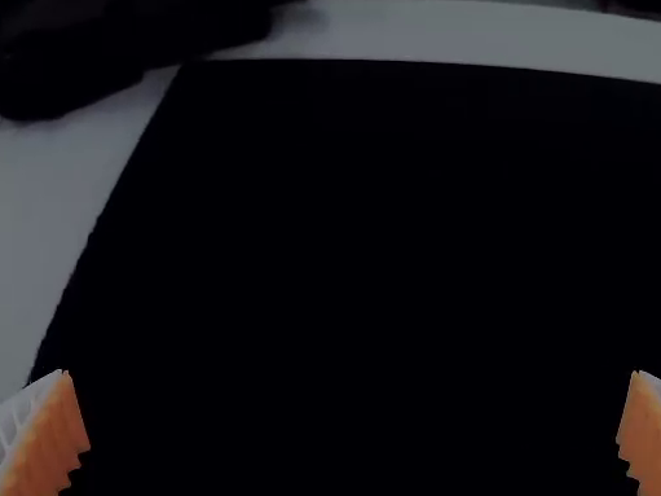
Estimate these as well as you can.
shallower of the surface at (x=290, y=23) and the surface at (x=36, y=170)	surface at (x=36, y=170)
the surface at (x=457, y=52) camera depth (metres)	0.818
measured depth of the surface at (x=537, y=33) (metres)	0.877
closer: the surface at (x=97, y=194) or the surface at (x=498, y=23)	surface at (x=97, y=194)
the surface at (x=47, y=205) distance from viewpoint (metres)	0.601
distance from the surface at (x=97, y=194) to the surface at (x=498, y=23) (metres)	0.580
